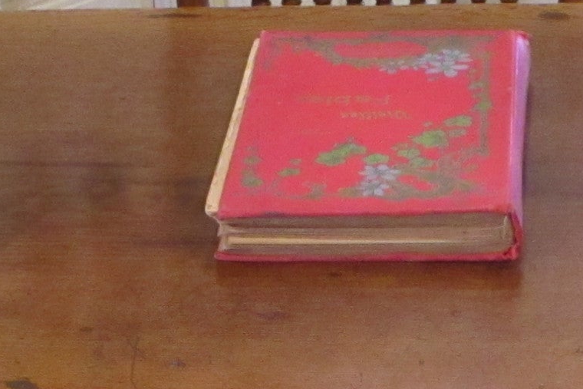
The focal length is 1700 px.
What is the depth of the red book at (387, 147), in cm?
117.3
